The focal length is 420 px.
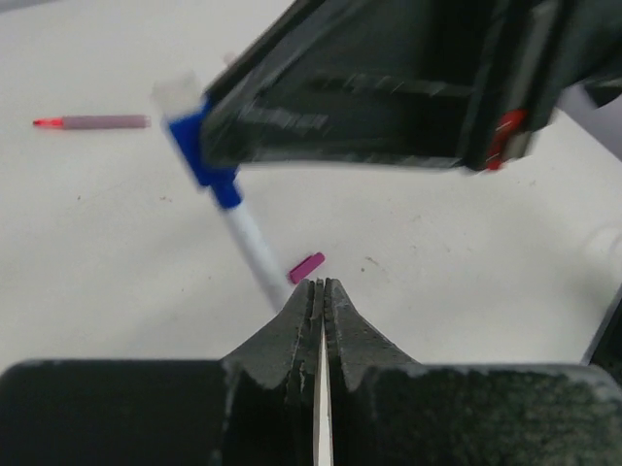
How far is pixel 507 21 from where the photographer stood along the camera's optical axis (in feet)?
0.366

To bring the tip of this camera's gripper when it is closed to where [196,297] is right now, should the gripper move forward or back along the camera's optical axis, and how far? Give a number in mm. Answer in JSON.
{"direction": "forward", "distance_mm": 224}

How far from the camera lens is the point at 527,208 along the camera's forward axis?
54.0 cm

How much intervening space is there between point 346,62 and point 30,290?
336 millimetres

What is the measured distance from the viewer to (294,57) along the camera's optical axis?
113 mm

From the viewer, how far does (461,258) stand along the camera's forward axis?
1.543 ft

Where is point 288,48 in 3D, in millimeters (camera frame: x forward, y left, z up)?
(112, 6, 49)

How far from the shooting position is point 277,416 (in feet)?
0.152

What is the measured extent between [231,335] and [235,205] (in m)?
0.244

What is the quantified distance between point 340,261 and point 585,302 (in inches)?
12.19

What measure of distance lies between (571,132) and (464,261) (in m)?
0.360

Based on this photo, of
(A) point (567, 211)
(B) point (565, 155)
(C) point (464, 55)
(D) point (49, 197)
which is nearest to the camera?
(C) point (464, 55)

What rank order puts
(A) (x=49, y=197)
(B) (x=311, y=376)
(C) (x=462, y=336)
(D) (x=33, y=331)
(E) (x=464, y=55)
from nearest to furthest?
(B) (x=311, y=376)
(E) (x=464, y=55)
(D) (x=33, y=331)
(A) (x=49, y=197)
(C) (x=462, y=336)

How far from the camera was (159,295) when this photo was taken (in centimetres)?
36.6

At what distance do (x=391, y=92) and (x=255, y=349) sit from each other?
0.086 meters

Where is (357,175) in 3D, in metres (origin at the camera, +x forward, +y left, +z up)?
(0.489, -0.054, 0.067)

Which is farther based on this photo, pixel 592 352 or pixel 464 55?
pixel 592 352

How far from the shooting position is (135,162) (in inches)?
16.63

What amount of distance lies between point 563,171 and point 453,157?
570mm

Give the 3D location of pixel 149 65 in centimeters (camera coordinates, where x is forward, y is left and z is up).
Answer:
(48.6, 18.4, 19.1)

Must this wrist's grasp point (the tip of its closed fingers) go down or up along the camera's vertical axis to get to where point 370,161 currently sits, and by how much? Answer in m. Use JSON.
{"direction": "up", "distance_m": 0.042}

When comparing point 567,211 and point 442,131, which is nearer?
point 442,131

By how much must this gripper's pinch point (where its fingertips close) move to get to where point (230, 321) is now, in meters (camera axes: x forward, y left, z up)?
(0.221, 0.074, -0.058)

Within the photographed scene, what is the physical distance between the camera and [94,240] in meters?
0.375

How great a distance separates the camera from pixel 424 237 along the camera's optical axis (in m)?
0.472

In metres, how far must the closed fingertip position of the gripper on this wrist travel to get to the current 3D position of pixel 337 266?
0.277

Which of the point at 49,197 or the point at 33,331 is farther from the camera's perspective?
the point at 49,197
